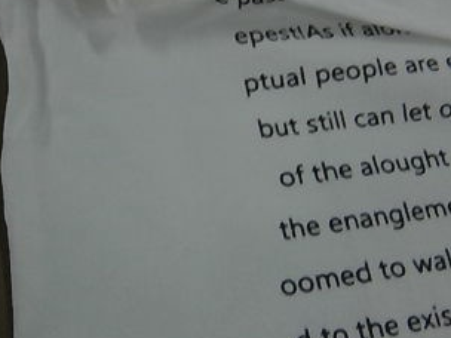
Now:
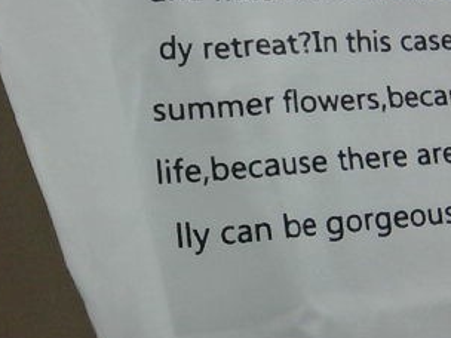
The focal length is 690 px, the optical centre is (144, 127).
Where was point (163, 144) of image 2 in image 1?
out of view
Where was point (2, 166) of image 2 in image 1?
out of view
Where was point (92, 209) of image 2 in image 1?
out of view
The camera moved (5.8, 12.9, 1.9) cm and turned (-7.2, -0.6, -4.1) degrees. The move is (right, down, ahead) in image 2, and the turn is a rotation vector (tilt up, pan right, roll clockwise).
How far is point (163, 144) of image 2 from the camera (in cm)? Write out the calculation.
In image 1: out of view, so can't triangulate
Depth by eye ≈ 24.5 cm
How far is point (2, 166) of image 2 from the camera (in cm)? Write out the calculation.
In image 1: out of view, so can't triangulate
Depth by eye ≈ 23.4 cm
